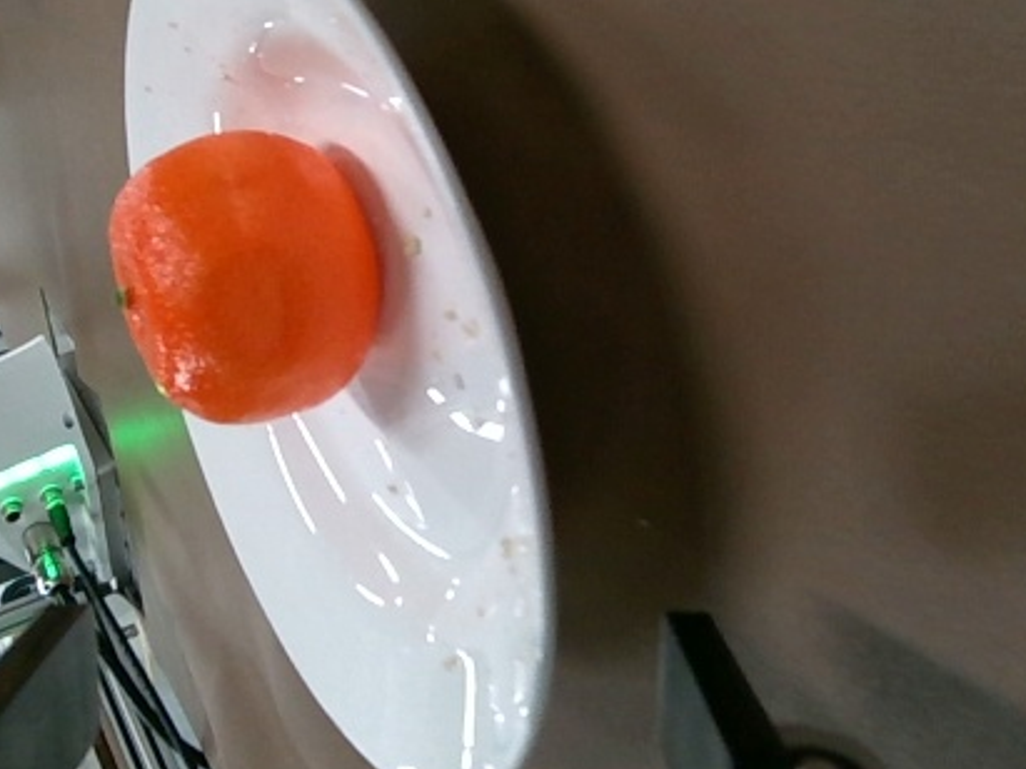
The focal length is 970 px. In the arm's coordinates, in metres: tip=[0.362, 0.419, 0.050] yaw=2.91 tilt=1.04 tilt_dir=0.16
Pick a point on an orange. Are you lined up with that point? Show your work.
Orange: at (240, 238)
Going straight down, the gripper lands at: (619, 518)
Offset right in the image ~ -0.084 m
Offset up in the image ~ 0.040 m
Image right, in the arm's axes = (cos(yaw), sin(yaw)) = (cos(2.91), sin(2.91)) = (-0.973, 0.230)
Image up, in the arm's axes = (-sin(yaw), cos(yaw)) = (-0.230, -0.973)
Move = offset right * image right + offset up * image up = -0.084 * (-0.973, 0.230) + 0.040 * (-0.230, -0.973) = (0.073, -0.058) m
New position = tip + move = (0.362, 0.419) + (0.073, -0.058) = (0.435, 0.361) m
Length of the move = sqrt(0.073**2 + (-0.058)**2) = 0.093 m
Lined up (within 0.02 m)? 0.093 >= 0.02, so no
